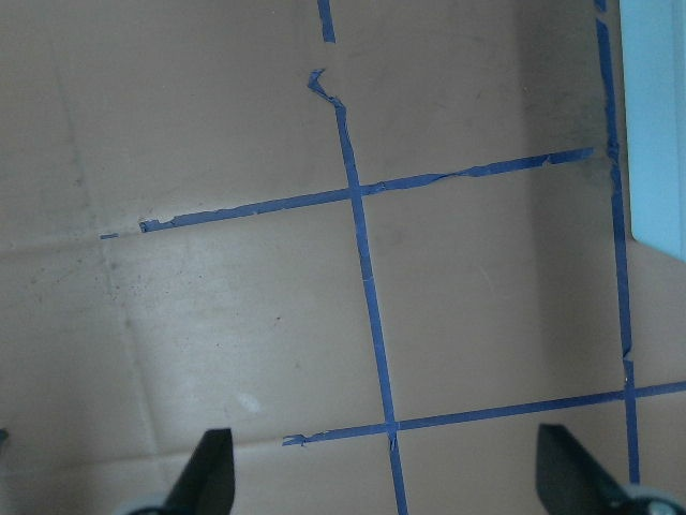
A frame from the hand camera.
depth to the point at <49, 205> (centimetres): 47.7
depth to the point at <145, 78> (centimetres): 45.3
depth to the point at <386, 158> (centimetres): 45.9
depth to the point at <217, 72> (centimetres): 45.0
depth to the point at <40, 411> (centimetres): 51.6
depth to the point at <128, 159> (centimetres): 46.6
